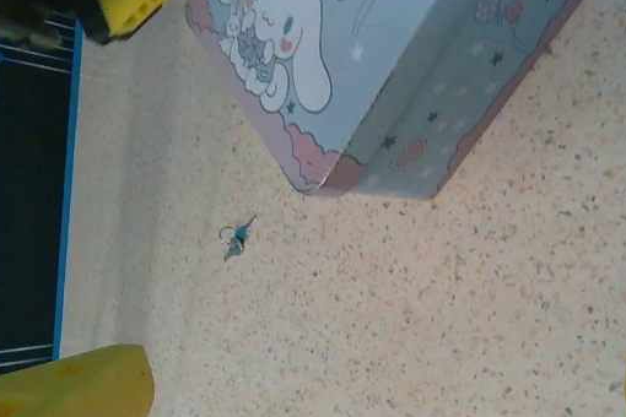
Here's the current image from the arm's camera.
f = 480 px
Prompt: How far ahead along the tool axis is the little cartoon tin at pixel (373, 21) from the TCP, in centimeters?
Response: 10.7 cm

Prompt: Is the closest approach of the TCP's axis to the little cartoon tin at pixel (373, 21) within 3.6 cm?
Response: no

